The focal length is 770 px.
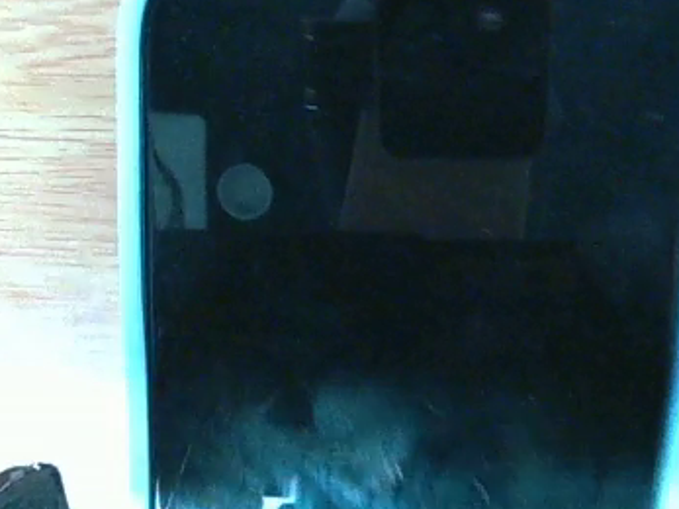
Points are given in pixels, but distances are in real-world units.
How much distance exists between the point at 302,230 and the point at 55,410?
0.164 ft

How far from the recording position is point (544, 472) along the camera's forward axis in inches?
4.26

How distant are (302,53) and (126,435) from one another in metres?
0.06

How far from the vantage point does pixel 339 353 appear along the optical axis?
0.350 ft

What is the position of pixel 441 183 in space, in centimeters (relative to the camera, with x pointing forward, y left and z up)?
(10.1, -1.3, 0.9)

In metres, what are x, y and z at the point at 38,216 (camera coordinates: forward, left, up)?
(0.115, 0.043, 0.006)

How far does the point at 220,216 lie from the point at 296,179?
11mm

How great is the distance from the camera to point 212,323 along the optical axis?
10.8cm

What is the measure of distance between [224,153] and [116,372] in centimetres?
4.0

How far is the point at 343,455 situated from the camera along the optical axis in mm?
110

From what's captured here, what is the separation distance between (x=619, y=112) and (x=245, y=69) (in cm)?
4.9

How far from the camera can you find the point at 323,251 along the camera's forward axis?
104 millimetres

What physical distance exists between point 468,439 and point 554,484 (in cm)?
1.4

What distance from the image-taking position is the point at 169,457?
113 millimetres

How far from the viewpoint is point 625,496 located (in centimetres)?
10.8

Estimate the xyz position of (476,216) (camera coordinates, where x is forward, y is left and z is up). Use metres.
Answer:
(0.101, -0.018, 0.005)

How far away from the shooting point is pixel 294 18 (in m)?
0.10

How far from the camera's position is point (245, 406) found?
11.0cm
